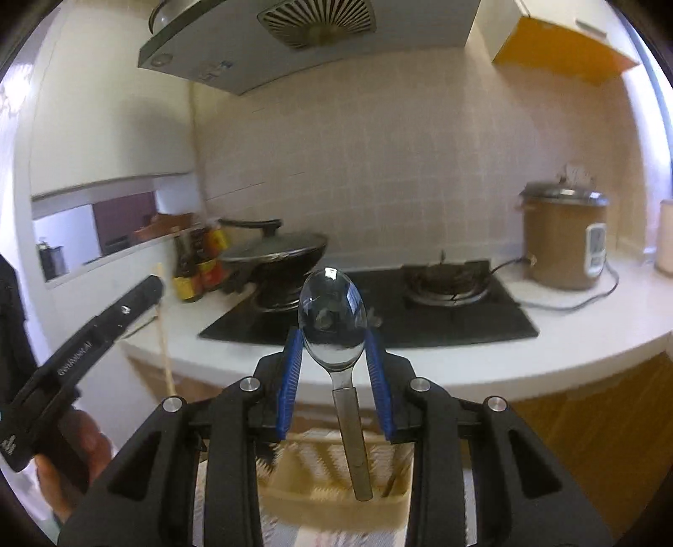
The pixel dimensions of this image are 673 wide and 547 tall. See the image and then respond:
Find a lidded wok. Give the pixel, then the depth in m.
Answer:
[278,257], 0.543 m

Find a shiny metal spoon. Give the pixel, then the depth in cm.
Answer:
[332,314], 12.4 cm

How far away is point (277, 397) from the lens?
7.6 centimetres

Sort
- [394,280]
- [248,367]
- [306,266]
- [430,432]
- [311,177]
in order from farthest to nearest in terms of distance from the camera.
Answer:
[311,177] > [394,280] > [306,266] > [248,367] > [430,432]

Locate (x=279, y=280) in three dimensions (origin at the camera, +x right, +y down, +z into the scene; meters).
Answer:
(-0.135, 0.015, 0.616)

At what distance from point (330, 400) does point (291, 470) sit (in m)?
0.147

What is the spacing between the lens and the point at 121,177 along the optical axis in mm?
606

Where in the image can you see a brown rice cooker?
(564, 240)

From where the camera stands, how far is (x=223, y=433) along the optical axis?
0.057 meters

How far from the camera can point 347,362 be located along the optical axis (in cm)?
12.1

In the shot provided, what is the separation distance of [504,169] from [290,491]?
0.960 m

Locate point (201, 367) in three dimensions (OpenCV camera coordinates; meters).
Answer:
(-0.273, 0.190, 0.453)

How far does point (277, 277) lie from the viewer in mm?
603

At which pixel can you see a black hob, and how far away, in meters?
(463, 320), 0.444 meters

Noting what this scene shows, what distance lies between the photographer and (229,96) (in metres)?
0.820

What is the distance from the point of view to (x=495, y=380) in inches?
11.32

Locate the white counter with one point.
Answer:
[568, 349]

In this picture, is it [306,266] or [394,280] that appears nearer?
[306,266]

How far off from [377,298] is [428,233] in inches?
13.89

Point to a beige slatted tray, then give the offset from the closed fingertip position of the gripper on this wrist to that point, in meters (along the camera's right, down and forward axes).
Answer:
(320, 476), offset (-0.021, 0.220, 0.126)

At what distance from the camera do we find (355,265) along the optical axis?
891 mm

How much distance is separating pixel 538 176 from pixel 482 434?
3.086 ft

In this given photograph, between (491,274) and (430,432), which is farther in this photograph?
(491,274)
